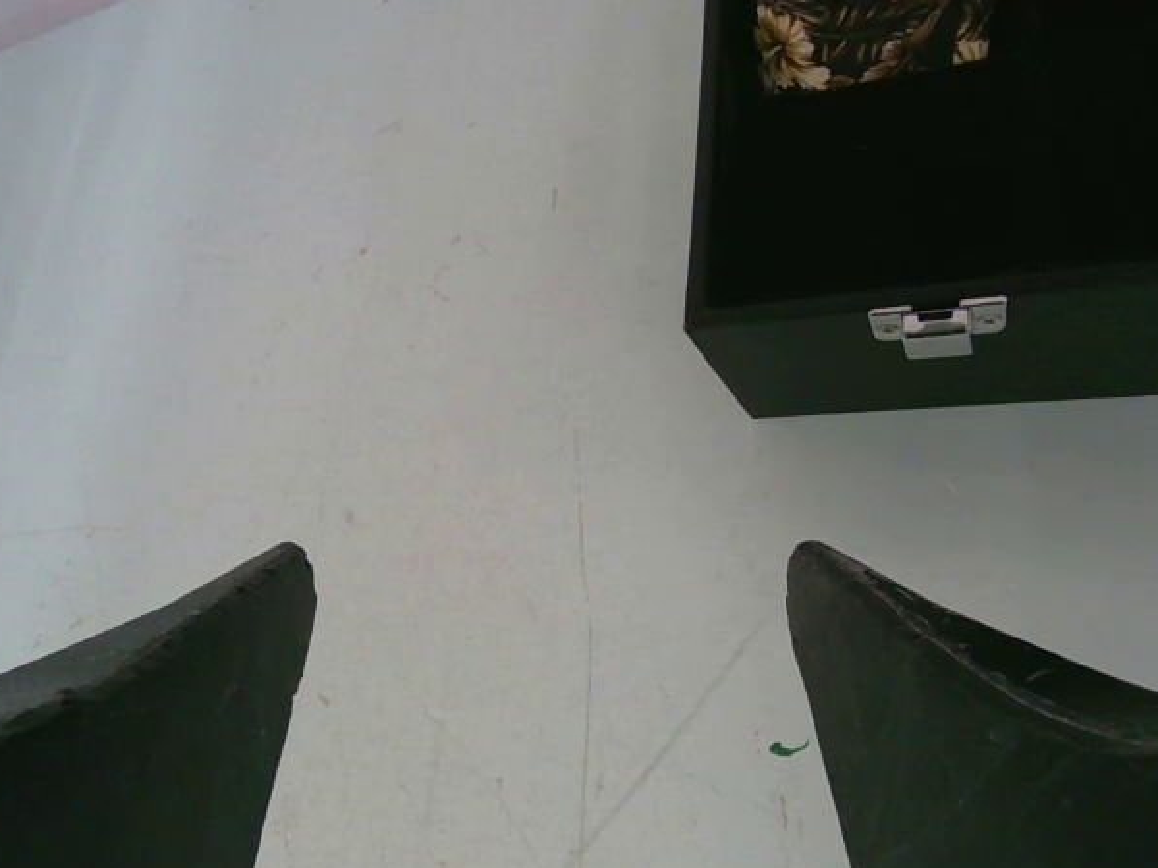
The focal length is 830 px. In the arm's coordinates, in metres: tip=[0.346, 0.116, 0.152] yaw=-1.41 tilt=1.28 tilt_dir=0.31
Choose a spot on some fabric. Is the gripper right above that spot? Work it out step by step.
Fabric: at (834, 41)
Going straight down, the gripper lands at: (755, 655)
Gap right in the picture ≈ 0.058 m
Gap up in the picture ≈ 0.166 m
Picture right, in the arm's axes = (cos(yaw), sin(yaw)) = (cos(-1.41), sin(-1.41)) = (0.160, -0.987)
Picture up, in the arm's axes = (-sin(yaw), cos(yaw)) = (0.987, 0.160)
Move = gap right * picture right + gap up * picture up = 0.058 * (0.160, -0.987) + 0.166 * (0.987, 0.160) = (0.173, -0.031) m
Goal = tip + move = (0.346, 0.116) + (0.173, -0.031) = (0.519, 0.085) m
Length of the move = sqrt(0.173^2 + (-0.031)^2) = 0.176 m
Lined up (within 0.02 m)? 0.176 >= 0.02, so no
